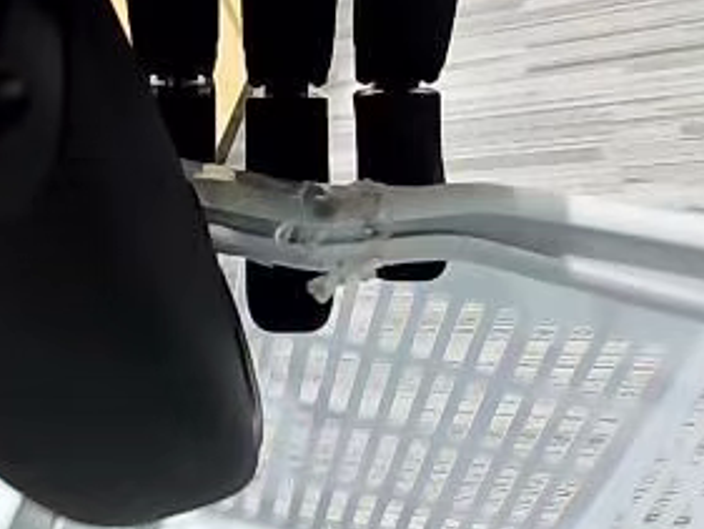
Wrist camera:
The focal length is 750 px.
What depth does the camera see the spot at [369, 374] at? That's 36.6 cm.
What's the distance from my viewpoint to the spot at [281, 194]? Somewhere near 10.2 cm.
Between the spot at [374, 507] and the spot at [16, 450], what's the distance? I'd say 35.4 cm.
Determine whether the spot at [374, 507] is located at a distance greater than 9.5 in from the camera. yes
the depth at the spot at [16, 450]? It's roughly 7.0 cm from the lens.
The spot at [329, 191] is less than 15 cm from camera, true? yes
